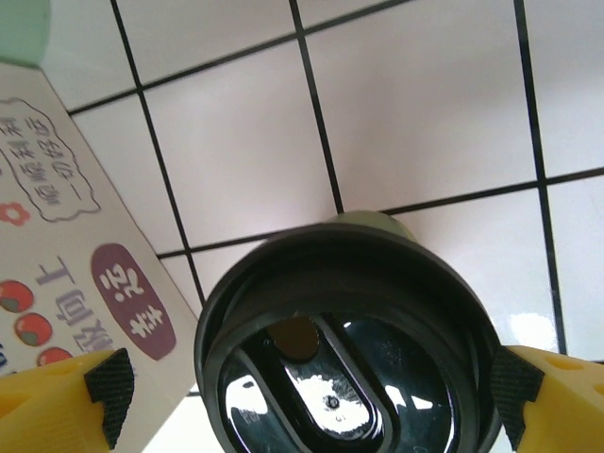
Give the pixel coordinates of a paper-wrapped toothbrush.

not found

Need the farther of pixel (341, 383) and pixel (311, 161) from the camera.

pixel (311, 161)

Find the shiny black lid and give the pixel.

(344, 359)

